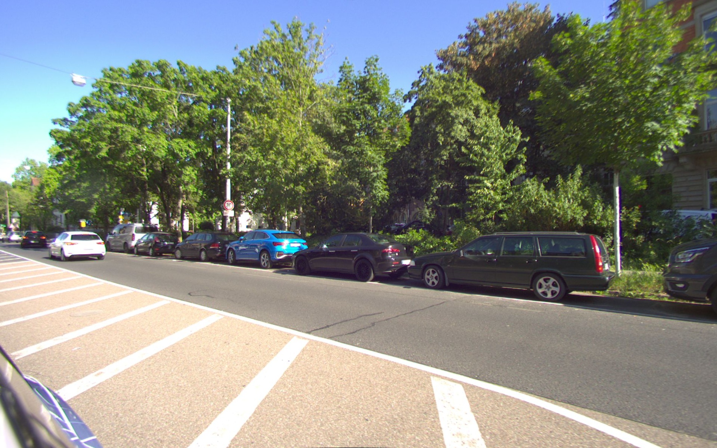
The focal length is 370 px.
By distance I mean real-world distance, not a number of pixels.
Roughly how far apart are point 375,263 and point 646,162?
23.6ft

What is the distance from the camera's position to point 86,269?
16.6 meters

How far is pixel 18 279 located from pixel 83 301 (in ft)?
22.3

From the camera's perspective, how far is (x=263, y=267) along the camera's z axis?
48.5 feet

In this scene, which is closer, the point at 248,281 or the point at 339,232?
the point at 248,281

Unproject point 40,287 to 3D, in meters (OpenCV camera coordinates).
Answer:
(-9.16, 1.84, 10.94)

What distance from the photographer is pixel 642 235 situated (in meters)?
12.6

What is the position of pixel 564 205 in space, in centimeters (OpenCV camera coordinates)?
(720, -58, 1272)

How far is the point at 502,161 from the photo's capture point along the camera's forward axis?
16.2 meters

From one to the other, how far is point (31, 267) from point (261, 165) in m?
11.8

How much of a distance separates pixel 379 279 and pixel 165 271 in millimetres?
10089

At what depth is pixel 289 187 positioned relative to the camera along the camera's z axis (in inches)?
684

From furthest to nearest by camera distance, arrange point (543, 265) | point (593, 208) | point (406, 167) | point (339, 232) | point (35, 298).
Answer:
point (339, 232) > point (406, 167) > point (593, 208) > point (35, 298) > point (543, 265)

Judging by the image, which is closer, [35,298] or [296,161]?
[35,298]

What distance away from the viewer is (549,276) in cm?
775

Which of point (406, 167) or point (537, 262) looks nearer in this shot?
point (537, 262)

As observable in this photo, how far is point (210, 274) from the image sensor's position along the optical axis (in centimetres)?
1481

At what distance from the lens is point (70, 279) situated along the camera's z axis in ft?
41.7

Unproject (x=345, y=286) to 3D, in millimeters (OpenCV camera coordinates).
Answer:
(-222, 1869, 11131)

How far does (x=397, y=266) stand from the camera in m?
10.5

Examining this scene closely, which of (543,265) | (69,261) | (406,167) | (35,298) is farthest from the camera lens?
(406,167)

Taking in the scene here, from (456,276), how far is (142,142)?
66.5ft

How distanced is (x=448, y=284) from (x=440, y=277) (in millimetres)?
243
